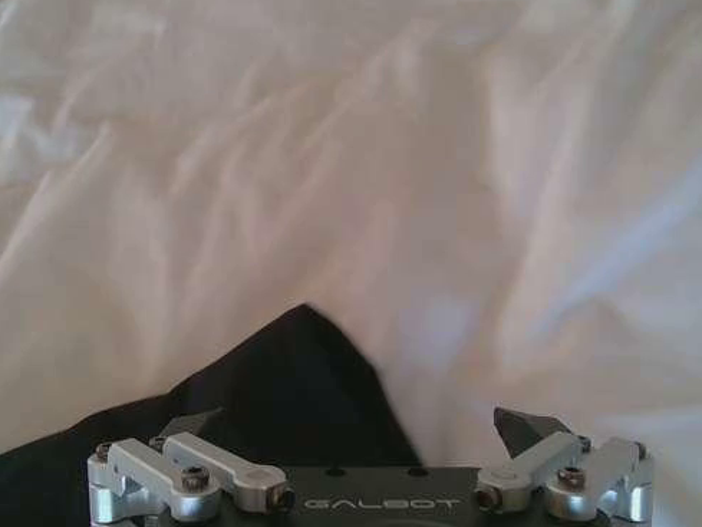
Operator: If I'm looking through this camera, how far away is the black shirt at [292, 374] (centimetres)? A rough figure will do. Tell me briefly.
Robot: Looking through the camera, the black shirt at [292, 374] is about 23 centimetres away.
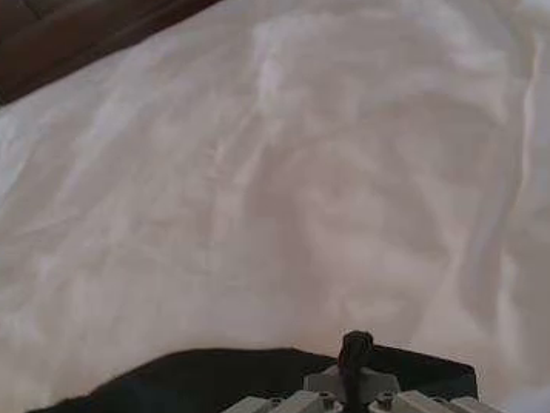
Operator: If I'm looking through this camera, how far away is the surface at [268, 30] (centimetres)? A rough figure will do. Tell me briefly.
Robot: Looking through the camera, the surface at [268, 30] is about 93 centimetres away.
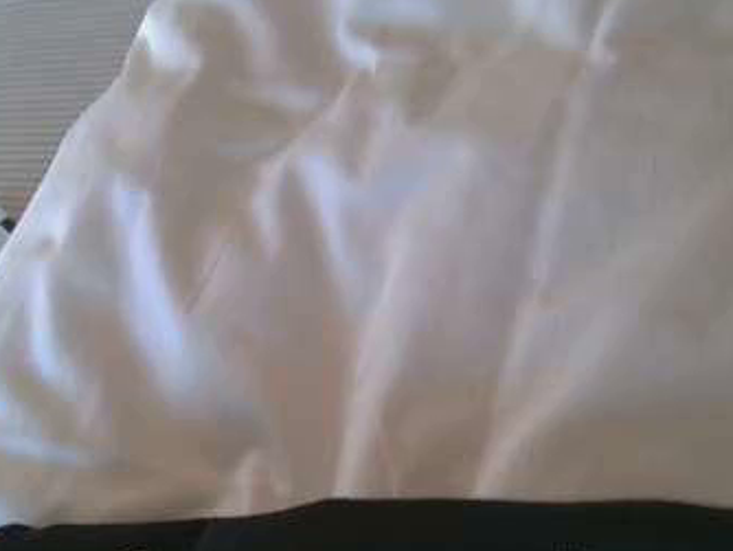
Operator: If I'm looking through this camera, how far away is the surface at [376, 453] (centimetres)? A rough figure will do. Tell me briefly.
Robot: Looking through the camera, the surface at [376, 453] is about 31 centimetres away.
